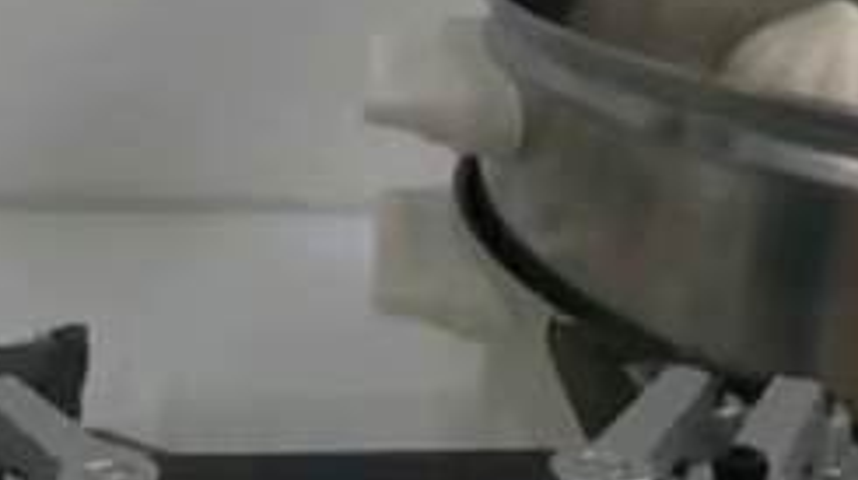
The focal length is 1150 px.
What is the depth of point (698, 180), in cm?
26.0
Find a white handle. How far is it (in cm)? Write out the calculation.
Pixel: (436, 92)
Edge pixels: (365, 87), (513, 87)
Span in the image = 513 − 365 = 148 px
True span ≈ 4.2 cm
Distance from the camera = focal length × true span / span in the image = 1150 × 4.2 / 148 = 32.6 cm
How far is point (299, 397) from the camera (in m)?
0.526
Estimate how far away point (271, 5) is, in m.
0.691
